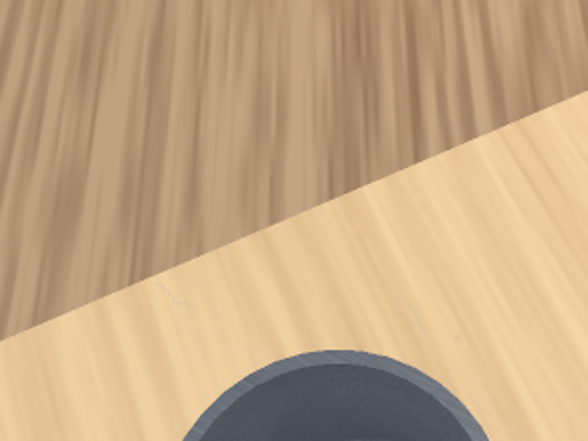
### Which one is more distant from the lens: pixel 416,157 or pixel 258,418?
pixel 416,157

### From pixel 175,301, how far is pixel 331,163 in mm?
approximately 70 millimeters

### Is it more than 500 millimeters from the camera to pixel 331,163? True or false?
false

### Identify whichever of pixel 527,440 and pixel 175,301 lies farther from the camera.
pixel 175,301

### Pixel 575,267: less than 100 millimeters from camera? True or false?
false

### Would pixel 543,117 be more than 200 millimeters from the camera in this shot? True or false?
true

